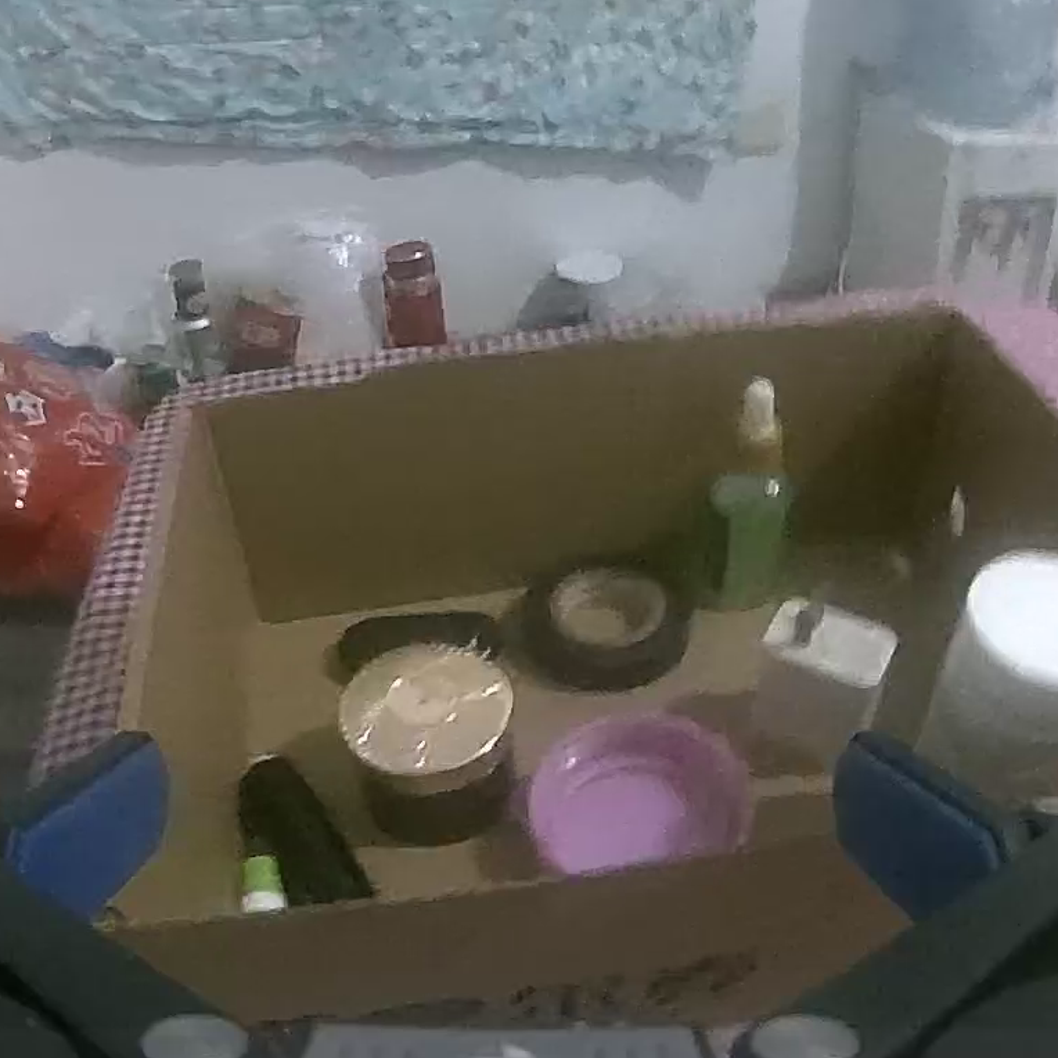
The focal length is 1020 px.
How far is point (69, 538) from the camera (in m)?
1.068
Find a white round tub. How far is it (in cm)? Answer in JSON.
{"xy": [1040, 644], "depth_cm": 25.1}
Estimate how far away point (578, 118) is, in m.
1.529
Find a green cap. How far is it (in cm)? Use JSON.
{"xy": [262, 877], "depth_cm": 30.6}
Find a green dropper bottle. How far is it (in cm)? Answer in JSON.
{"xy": [749, 519], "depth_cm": 40.3}
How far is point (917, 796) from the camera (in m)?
0.101
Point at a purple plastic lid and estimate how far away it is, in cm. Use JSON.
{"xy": [639, 790], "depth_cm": 35.1}
